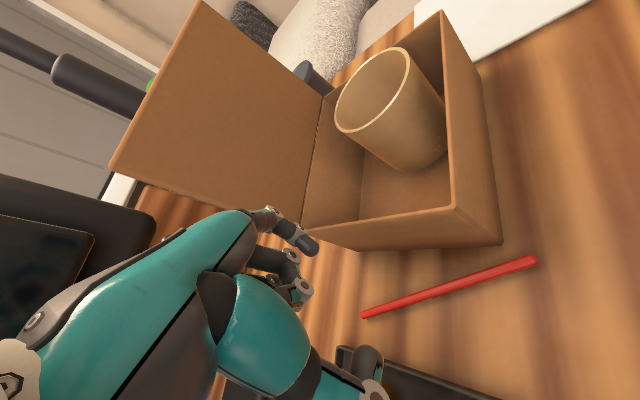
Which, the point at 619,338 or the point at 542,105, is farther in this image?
the point at 542,105

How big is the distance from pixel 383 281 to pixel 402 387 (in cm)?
8.8

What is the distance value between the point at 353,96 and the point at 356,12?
0.481 metres

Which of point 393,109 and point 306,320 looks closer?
point 393,109

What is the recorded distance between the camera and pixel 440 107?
0.732 feet

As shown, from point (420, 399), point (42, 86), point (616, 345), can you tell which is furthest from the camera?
point (42, 86)

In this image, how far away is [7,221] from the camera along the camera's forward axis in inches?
8.10

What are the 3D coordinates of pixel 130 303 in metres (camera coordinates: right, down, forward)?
(-0.033, 0.018, 0.041)

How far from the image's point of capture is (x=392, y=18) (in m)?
0.473

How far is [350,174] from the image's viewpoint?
1.020 ft

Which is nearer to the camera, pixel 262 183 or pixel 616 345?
pixel 616 345

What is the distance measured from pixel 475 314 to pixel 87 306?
22.5 cm

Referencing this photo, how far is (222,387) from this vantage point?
1.359ft

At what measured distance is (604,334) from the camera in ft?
0.446

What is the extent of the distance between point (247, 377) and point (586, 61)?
29.9 centimetres

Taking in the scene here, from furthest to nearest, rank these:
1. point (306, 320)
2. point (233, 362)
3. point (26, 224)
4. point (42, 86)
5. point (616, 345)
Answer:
1. point (42, 86)
2. point (306, 320)
3. point (26, 224)
4. point (616, 345)
5. point (233, 362)

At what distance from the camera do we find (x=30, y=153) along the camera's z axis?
2.367ft

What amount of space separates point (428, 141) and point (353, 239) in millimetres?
118

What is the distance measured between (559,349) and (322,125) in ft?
0.901

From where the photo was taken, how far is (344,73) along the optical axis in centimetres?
47.9

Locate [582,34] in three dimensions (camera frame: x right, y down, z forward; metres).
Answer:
(0.214, -0.135, 0.195)

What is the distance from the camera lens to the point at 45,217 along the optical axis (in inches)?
9.18

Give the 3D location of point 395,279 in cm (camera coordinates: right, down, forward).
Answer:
(7.7, 8.1, 24.3)
